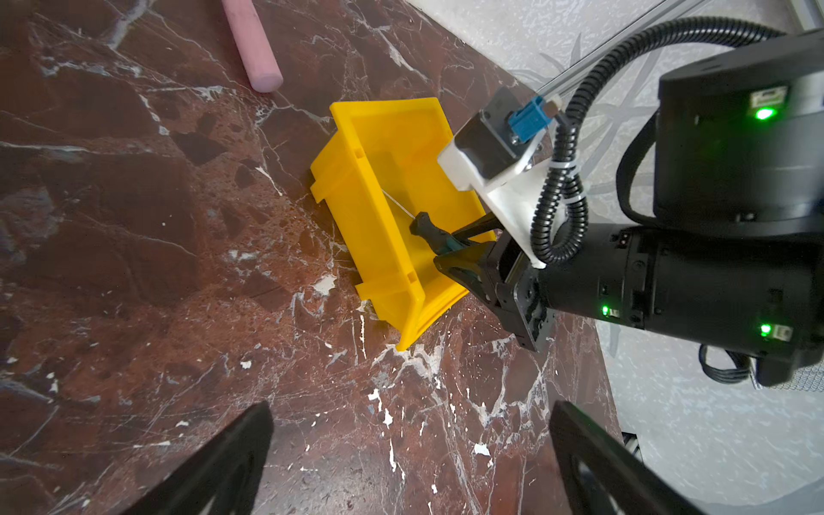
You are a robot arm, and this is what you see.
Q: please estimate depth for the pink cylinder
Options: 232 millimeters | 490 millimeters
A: 232 millimeters
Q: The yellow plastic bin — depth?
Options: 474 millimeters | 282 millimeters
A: 282 millimeters
